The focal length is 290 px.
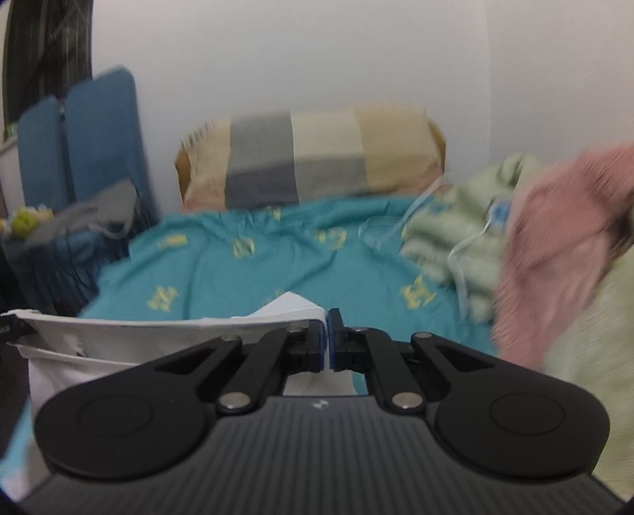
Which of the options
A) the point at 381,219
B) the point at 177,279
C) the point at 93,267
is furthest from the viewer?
the point at 93,267

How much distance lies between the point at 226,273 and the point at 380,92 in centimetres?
79.0

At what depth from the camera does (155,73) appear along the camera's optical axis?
32.09 inches

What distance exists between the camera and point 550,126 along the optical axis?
0.61 meters

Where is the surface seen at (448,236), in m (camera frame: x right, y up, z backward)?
(0.187, 0.014, -0.412)

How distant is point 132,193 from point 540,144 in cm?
135.0

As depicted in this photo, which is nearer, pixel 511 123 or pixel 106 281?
pixel 106 281

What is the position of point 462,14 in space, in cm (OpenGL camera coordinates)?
(51.3, 85.2, -74.1)

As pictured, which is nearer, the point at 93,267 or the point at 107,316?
the point at 107,316

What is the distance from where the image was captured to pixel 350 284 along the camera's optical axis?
0.41 meters

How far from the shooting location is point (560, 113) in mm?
557

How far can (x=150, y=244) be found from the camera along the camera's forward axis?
0.56 m

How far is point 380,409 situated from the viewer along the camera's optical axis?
5.4 centimetres

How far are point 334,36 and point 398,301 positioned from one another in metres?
0.88

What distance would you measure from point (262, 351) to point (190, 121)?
41.31 inches

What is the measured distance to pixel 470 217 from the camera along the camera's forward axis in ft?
1.37

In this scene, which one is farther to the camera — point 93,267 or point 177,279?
point 93,267

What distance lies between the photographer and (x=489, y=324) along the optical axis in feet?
1.01

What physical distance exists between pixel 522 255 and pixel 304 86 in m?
0.84

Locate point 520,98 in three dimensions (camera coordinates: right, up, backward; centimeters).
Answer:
(65.2, 48.7, -72.3)

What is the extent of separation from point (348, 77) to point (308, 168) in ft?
1.41

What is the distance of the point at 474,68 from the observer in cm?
83.8

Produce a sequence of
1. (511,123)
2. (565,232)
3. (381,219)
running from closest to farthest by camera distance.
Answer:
(565,232) < (381,219) < (511,123)
